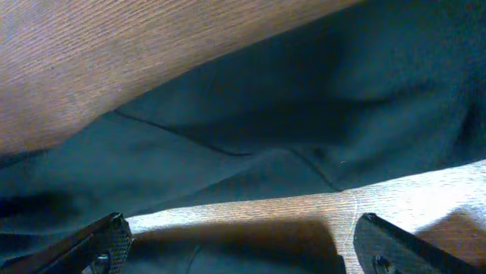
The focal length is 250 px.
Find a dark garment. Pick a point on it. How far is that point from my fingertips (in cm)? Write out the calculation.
Where the fingertips would meet: at (240, 226), depth: about 9.5 cm
Dark garment: at (338, 109), depth: about 13.4 cm
Forward = object depth - fingertip depth = 13.4 - 9.5 = 3.9 cm
Right of the fingertips: about 5.3 cm
Down from the fingertips: about -4.9 cm
Total distance = sqrt(forward^2 + right^2 + down^2) = sqrt(3.9^2 + 5.3^2 + (-4.9)^2) = 8.2 cm
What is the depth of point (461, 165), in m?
0.12
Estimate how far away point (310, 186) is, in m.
0.15
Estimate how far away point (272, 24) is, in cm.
13.6
